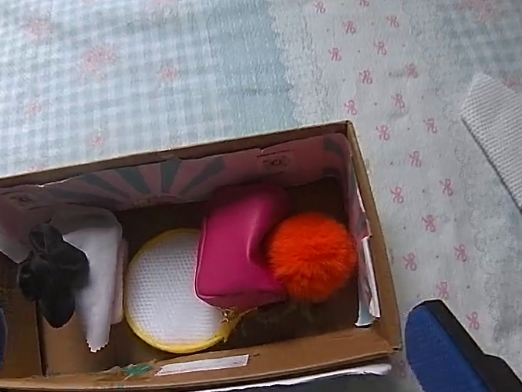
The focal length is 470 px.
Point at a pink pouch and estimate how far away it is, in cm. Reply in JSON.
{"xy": [233, 275], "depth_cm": 33.8}
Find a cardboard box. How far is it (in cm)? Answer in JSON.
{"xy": [156, 190], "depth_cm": 40.2}
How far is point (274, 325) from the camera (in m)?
0.371
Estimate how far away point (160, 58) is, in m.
0.501
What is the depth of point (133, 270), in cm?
40.9
